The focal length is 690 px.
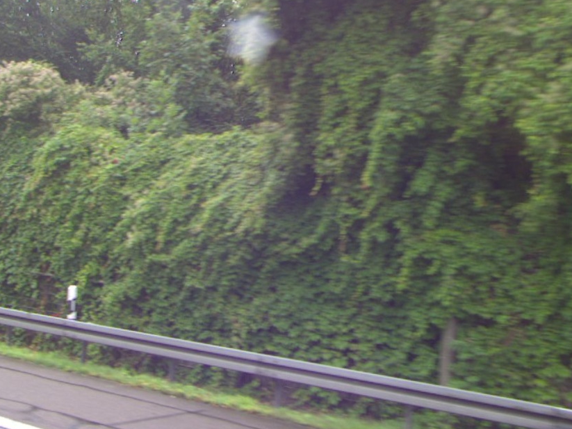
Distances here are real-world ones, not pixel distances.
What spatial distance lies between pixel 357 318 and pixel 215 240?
2.86m

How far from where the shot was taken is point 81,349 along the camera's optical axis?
47.3 ft

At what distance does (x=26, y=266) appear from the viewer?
1508 centimetres

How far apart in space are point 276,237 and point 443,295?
10.1 ft

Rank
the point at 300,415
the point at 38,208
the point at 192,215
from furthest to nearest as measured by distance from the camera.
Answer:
the point at 38,208 → the point at 192,215 → the point at 300,415

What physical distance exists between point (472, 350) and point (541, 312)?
106 centimetres

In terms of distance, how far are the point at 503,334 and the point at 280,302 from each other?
154 inches

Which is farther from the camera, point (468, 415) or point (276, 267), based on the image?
point (276, 267)

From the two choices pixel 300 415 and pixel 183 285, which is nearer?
pixel 300 415

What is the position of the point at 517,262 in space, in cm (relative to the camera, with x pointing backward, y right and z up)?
(-1024, 335, -69)

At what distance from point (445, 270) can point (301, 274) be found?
104 inches

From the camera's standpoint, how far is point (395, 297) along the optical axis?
1096cm

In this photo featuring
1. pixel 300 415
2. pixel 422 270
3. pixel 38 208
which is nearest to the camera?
pixel 300 415

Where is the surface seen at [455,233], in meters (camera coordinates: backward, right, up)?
(-10.22, 2.45, -0.29)

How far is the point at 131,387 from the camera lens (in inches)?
391

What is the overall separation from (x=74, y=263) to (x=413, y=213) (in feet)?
25.5

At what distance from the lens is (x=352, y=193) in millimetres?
10885

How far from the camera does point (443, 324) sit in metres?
10.3

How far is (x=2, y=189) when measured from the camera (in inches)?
611

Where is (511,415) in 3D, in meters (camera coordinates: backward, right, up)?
(-8.30, 2.72, -2.34)

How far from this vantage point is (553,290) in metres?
10.0

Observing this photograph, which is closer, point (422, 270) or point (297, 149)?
point (422, 270)

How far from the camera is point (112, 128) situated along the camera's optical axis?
51.5ft
